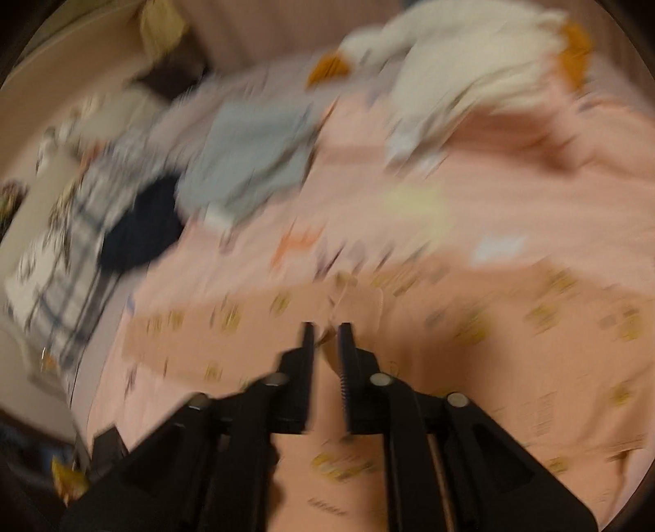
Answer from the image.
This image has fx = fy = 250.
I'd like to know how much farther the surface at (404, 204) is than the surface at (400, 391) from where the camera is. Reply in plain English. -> Roughly 19.8 cm.
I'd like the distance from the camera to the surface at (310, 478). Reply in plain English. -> Somewhere near 15.4 cm.
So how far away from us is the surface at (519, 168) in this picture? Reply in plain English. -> That's 22.8 cm.
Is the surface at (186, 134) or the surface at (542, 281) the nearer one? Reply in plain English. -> The surface at (542, 281) is closest.
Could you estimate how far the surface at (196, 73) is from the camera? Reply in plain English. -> I'd say 80.9 cm.
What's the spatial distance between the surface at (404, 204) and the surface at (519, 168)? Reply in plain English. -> Somewhere around 16.6 cm.
